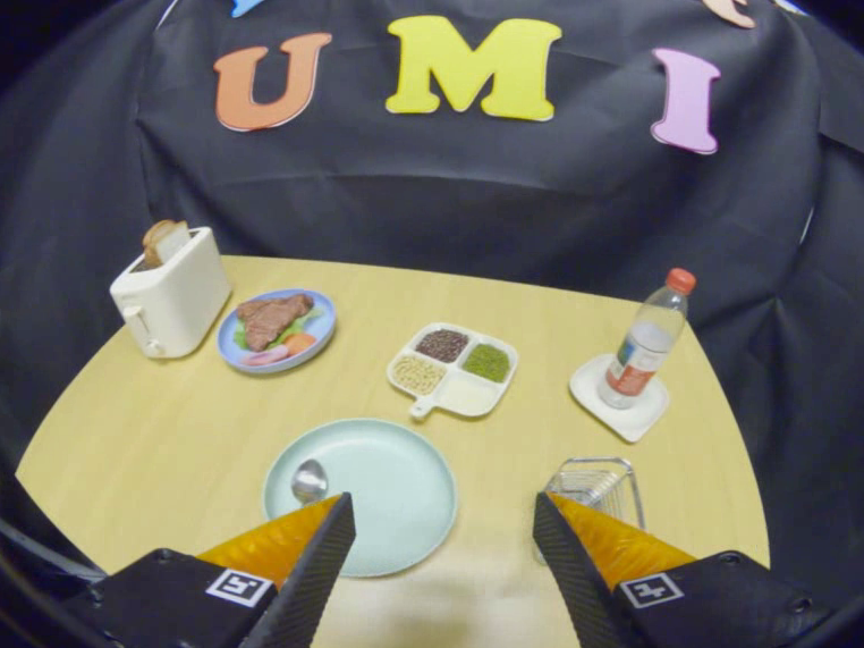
Prompt: Suppose an object were set at the exact midpoint of the bottle near (648, 342) and the white toaster. Would it show up left of the bottle near (648, 342) in the image?
Response: yes

Prompt: To carry the bottle near (648, 342) over to the white toaster, should the arm head toward the right side of the frame?
Response: no

Prompt: Is it false that the white coaster near (586, 394) sits left of the photo's centre?
Response: yes

